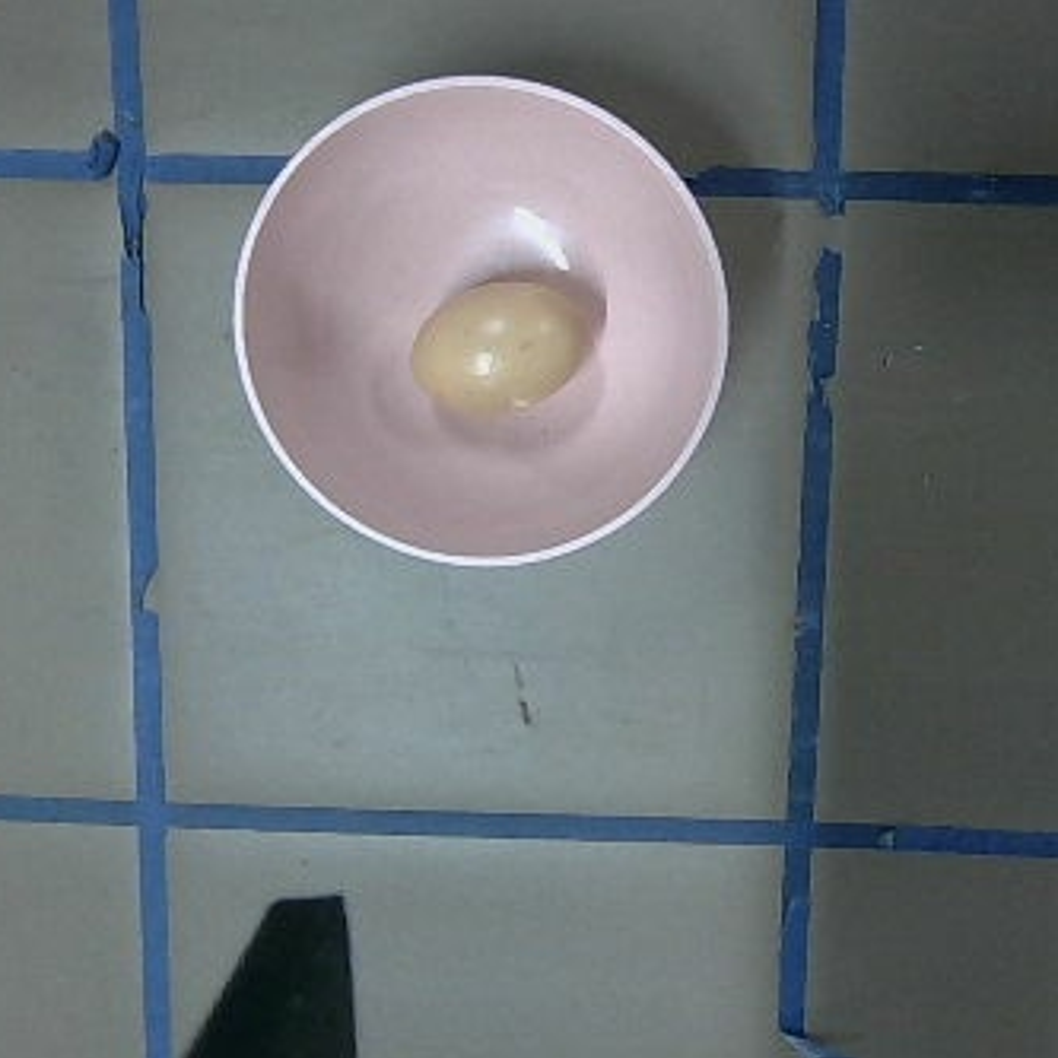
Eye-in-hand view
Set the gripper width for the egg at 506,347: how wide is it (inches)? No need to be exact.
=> 2 inches.
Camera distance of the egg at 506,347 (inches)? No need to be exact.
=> 18 inches.
